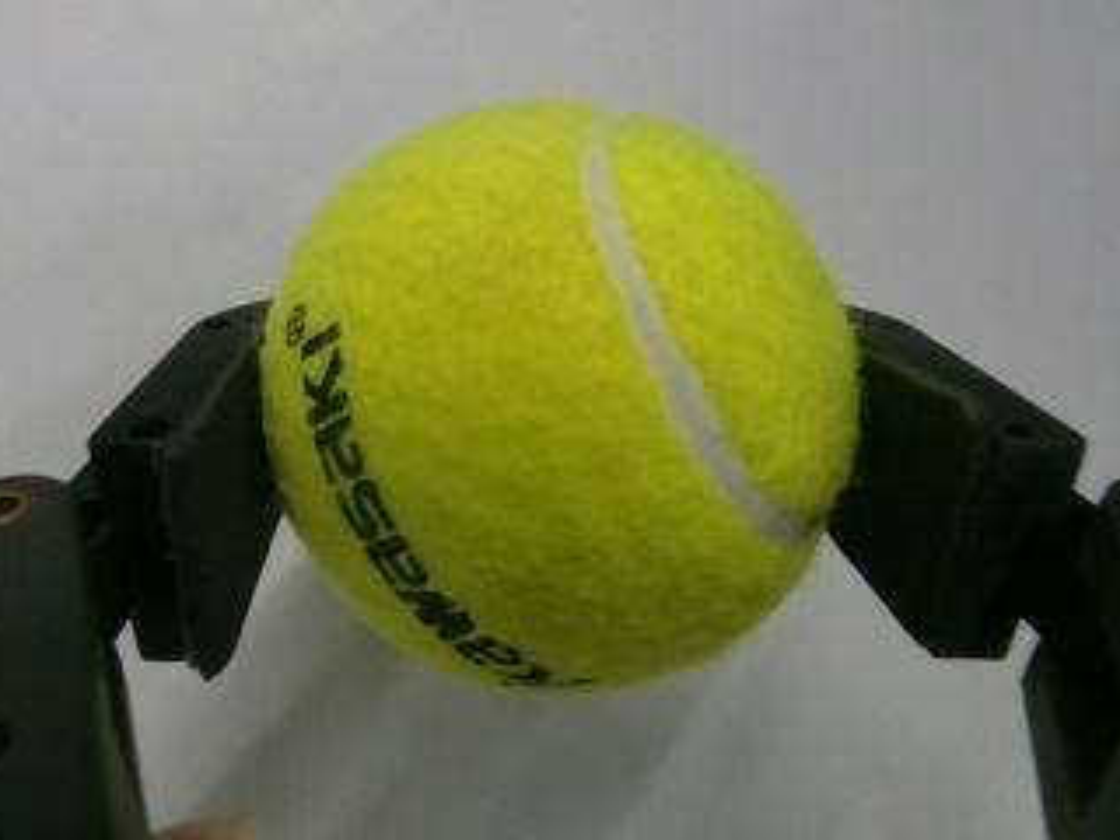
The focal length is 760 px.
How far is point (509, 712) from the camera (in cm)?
12.7
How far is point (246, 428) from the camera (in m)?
0.09
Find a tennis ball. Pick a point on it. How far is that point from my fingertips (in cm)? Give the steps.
Where the fingertips would meet: at (526, 387), depth ≈ 10.8 cm
Tennis ball: at (561, 393), depth ≈ 5.5 cm
Ahead = object depth - fingertip depth = 5.5 - 10.8 = -5.3 cm
Right of the fingertips ≈ 0.0 cm
Down from the fingertips ≈ 0.3 cm
Distance = √(ahead² + right² + down²) = √((-5.3)² + 0.0² + 0.3²) = 5.3 cm
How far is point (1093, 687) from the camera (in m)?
0.07
